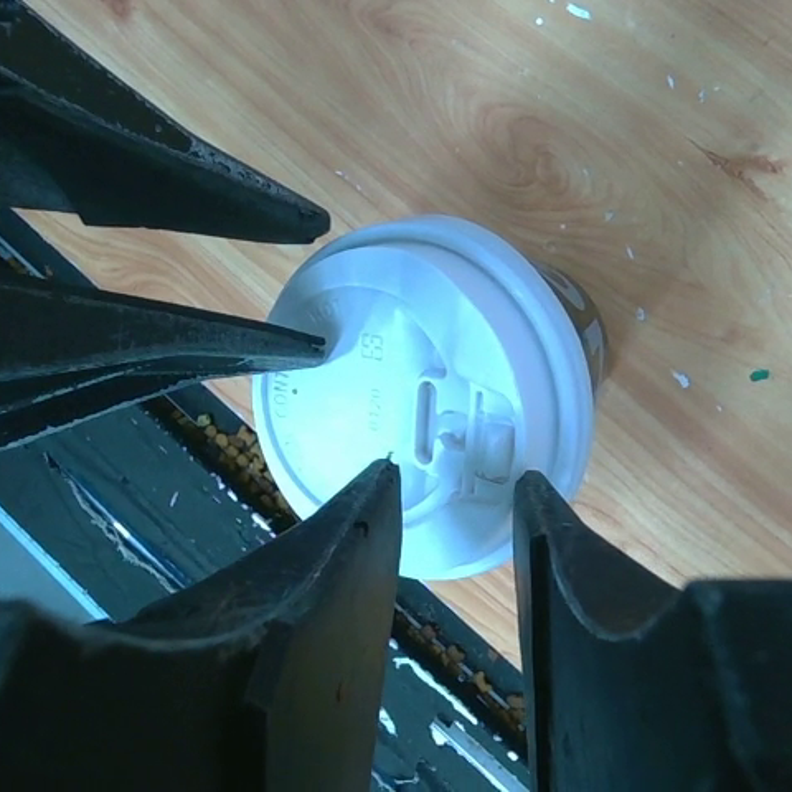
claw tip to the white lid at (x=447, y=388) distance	2.0 cm
